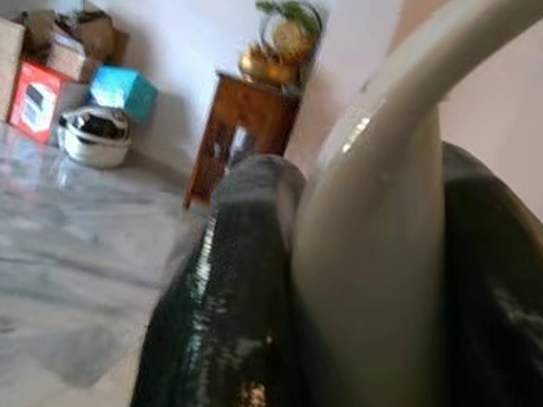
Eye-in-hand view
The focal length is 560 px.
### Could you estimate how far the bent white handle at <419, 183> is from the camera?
About 6.3 centimeters from the camera.

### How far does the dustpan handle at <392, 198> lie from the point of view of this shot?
The camera is 6.2 centimeters from the dustpan handle at <392, 198>.

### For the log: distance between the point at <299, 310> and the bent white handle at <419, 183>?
Straight line: 2.0 centimeters.

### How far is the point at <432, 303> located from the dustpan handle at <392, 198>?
1.3 centimeters

